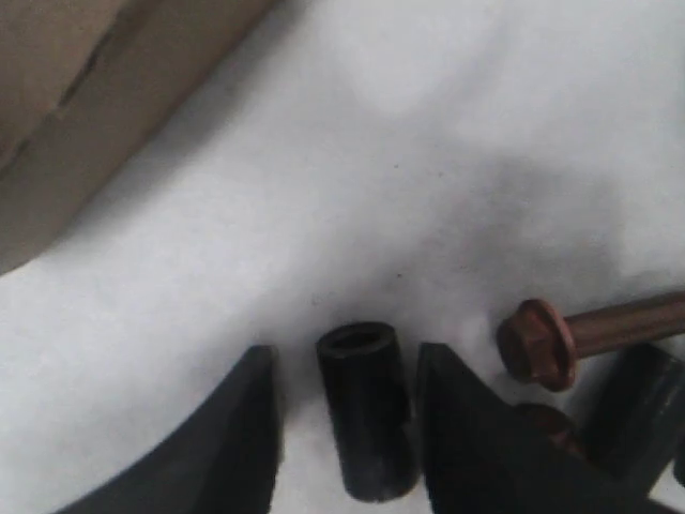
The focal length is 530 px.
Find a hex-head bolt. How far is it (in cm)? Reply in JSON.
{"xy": [599, 327], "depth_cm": 12.0}
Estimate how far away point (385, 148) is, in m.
0.117
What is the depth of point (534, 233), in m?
0.125
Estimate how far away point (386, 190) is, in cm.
11.9
